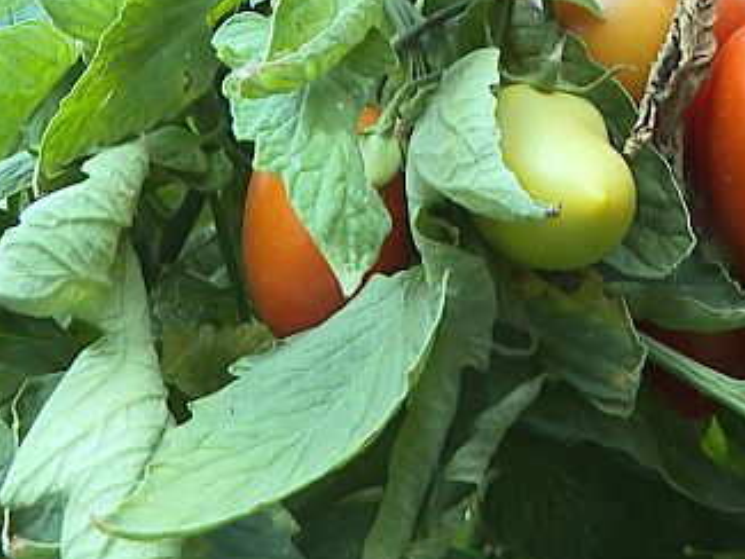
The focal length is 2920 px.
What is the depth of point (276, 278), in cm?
75.2
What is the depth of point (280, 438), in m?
0.688
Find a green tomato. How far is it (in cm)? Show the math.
Location: (560, 182)
Endpoints: (544, 92), (576, 266)
Size in pixels = √((576 - 544)² + (266 - 92)²) = 177 px
True size ≈ 4.3 cm
Depth = focal length · true size / size in pixels = 2920 · 4.3 / 177 = 70.9 cm
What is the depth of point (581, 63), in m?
0.744
